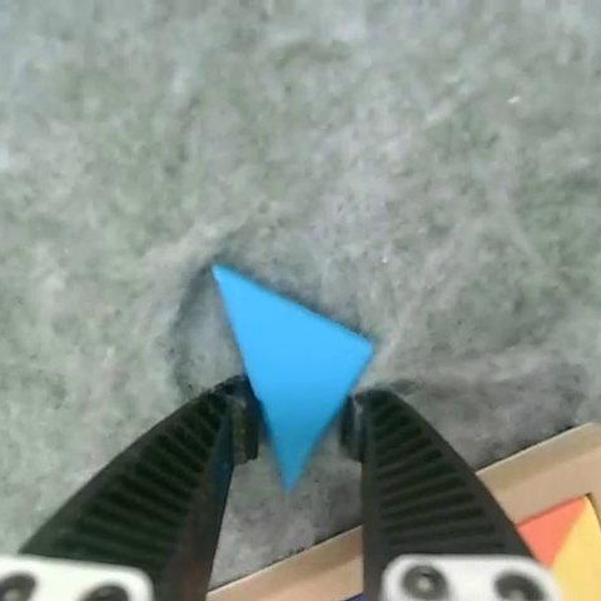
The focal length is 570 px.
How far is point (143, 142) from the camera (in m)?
0.102
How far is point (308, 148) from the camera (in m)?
0.105
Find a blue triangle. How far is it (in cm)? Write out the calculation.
Pixel: (291, 357)
Edges: (248, 378), (367, 338)
Size in pixels = √((367 - 248)² + (378 - 338)²) = 126 px
True size ≈ 2.5 cm
Distance = focal length · true size / size in pixels = 570 · 2.5 / 126 = 11.3 cm
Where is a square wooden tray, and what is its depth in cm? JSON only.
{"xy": [544, 467], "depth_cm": 12.4}
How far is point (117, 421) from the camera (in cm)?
11.7
